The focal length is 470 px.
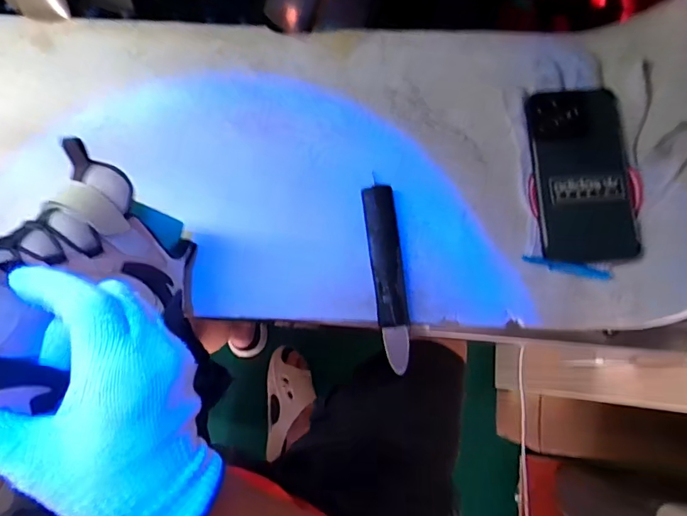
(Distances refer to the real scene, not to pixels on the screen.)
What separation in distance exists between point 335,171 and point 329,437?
1.171 feet

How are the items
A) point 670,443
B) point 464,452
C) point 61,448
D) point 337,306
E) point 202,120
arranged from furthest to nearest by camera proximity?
point 464,452 > point 670,443 > point 202,120 > point 337,306 > point 61,448

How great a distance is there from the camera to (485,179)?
44.2 centimetres

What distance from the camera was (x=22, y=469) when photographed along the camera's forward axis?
0.23m

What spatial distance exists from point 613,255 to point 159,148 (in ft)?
1.42

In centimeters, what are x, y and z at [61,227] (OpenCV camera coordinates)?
(-18.6, -2.0, 31.1)

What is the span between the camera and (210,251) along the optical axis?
0.44 meters

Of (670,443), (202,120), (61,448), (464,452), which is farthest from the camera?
(464,452)

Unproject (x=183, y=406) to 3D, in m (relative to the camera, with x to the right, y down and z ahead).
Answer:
(-0.093, 0.086, 0.272)

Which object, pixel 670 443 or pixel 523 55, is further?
pixel 670 443

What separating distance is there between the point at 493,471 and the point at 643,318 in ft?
2.58

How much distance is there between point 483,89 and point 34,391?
1.421 ft

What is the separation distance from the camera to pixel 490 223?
1.424 feet

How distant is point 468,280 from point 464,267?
13 millimetres

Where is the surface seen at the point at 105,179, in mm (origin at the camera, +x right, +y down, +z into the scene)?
(-172, -57, 340)

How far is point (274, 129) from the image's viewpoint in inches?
18.27

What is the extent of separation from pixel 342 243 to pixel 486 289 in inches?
5.40

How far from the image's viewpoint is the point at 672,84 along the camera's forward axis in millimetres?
406

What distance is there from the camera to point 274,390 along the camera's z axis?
1.03 m

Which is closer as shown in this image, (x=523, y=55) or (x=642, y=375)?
(x=523, y=55)

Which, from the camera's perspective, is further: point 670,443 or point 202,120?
point 670,443

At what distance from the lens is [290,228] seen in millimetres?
444

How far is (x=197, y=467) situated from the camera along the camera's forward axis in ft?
0.92
